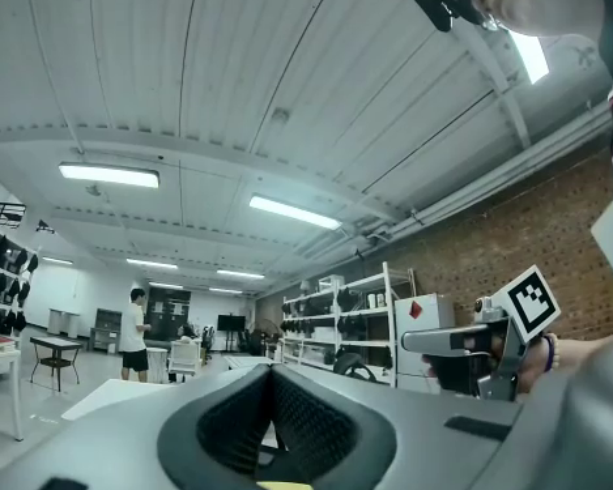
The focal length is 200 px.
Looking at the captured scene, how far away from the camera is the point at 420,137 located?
188.8 centimetres

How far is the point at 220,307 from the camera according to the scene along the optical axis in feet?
16.378

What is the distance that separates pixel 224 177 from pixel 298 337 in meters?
3.301

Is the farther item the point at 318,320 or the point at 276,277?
the point at 276,277

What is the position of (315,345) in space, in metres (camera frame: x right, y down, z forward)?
(0.227, 1.896, 3.487)

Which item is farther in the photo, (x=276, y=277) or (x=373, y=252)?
(x=276, y=277)

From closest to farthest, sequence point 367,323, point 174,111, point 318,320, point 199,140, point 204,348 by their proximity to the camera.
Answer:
point 174,111
point 199,140
point 367,323
point 318,320
point 204,348

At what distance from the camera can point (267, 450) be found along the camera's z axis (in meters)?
0.752

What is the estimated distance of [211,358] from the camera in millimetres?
4558

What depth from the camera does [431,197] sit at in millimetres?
2776

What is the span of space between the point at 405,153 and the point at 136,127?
2.784 metres

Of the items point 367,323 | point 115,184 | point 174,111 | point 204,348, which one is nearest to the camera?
point 174,111

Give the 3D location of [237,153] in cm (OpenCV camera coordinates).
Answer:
(-67.1, -95.8, 187.6)

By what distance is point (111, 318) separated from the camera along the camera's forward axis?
3293 mm

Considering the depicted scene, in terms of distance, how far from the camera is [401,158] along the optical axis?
7.100 ft

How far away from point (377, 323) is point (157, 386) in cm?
316.5

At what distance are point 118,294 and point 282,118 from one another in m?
5.492

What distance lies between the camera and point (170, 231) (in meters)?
3.000

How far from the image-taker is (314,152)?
2061 mm

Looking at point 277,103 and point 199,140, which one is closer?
point 277,103

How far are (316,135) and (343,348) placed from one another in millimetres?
2855

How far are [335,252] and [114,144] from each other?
365.8 cm

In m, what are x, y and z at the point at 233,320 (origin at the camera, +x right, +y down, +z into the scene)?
(-1.942, 2.053, 4.817)
